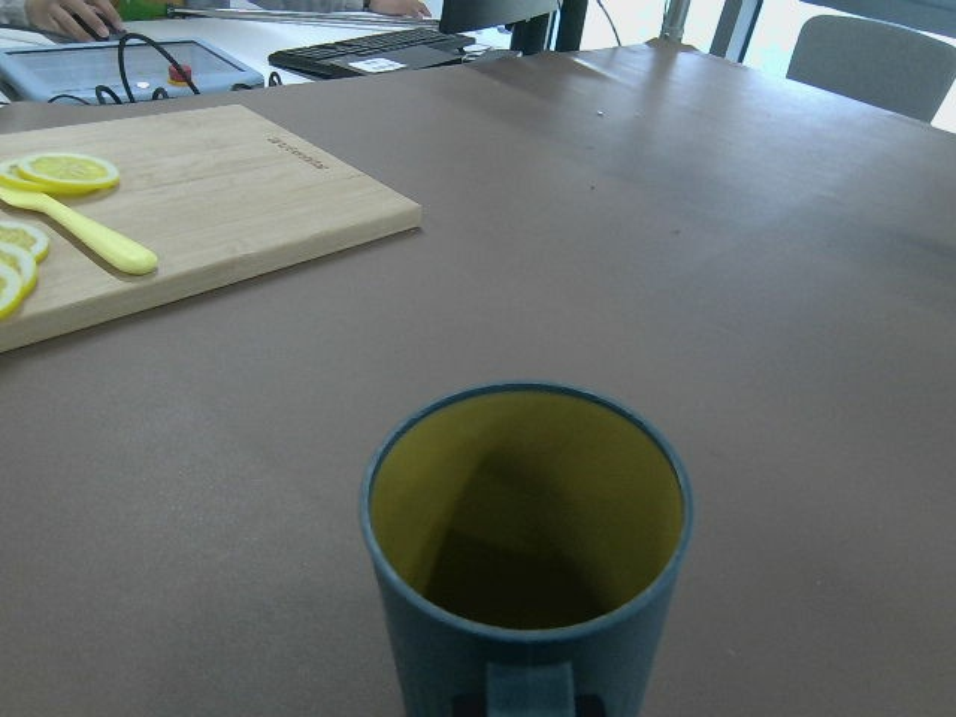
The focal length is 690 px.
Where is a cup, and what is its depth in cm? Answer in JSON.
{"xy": [499, 616], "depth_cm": 22.7}
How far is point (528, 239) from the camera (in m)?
0.527
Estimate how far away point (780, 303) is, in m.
0.507
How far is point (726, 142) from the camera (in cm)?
82.5
